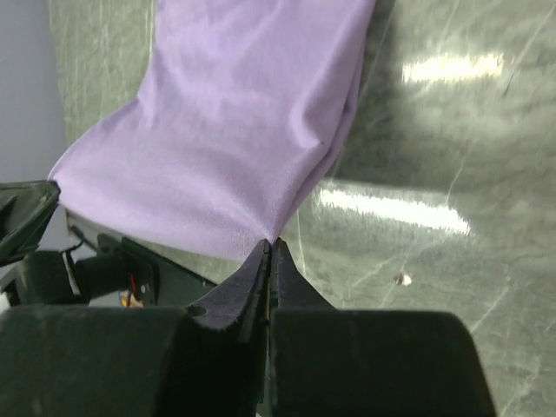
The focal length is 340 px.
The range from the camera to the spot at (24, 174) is 655 millimetres.
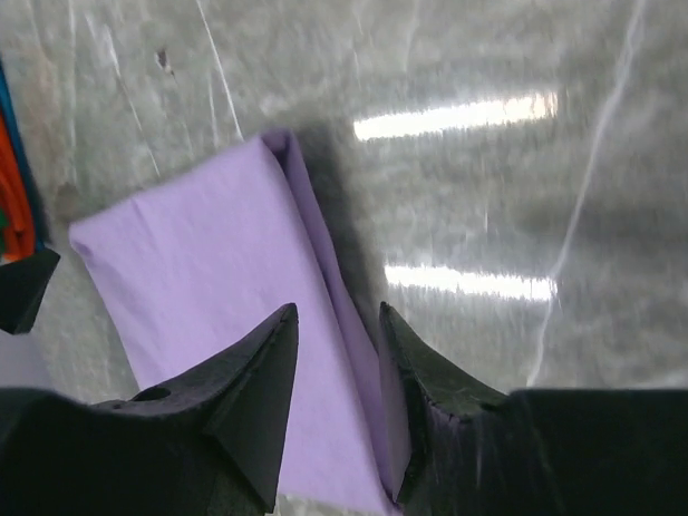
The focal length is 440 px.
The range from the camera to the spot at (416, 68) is 174 millimetres.
